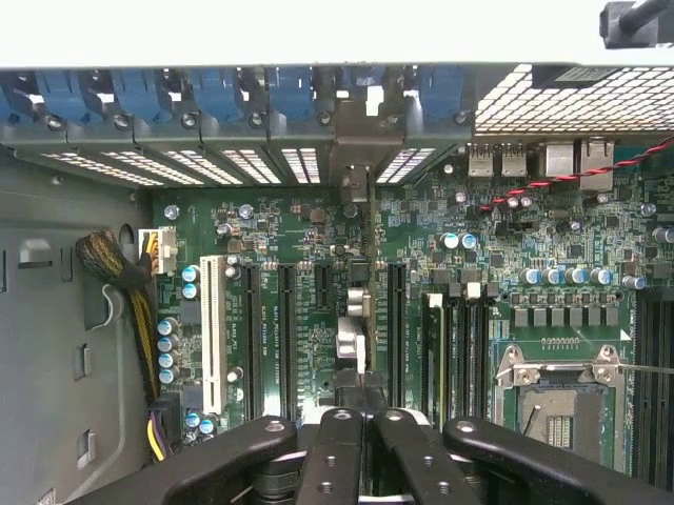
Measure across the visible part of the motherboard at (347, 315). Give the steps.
Physical size ≈ 27.7 cm
Opposite edges: (158, 315), (641, 315)
Size in pixels = 641 − 158 = 483 px
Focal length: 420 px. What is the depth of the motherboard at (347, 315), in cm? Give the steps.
Depth = focal length × physical size ÷ size in pixels = 420 × 27.7 ÷ 483 = 24.1 cm
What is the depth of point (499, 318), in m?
0.236
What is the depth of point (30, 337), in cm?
14.7
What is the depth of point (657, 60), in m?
0.086
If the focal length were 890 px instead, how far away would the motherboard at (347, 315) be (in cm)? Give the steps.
Depth = focal length × physical size ÷ size in pixels = 890 × 27.7 ÷ 483 = 51.0 cm
